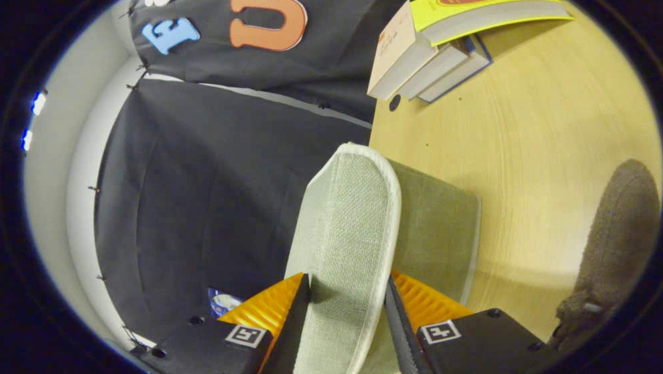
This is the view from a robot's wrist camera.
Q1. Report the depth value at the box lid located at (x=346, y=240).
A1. 13.8 cm

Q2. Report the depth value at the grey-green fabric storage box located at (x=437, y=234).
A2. 17.8 cm

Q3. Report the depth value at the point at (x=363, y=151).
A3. 15.4 cm

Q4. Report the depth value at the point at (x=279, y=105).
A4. 94.5 cm

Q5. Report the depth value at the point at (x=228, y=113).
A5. 91.7 cm

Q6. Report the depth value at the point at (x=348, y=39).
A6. 56.3 cm

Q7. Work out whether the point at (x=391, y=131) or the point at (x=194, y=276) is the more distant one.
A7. The point at (x=194, y=276)

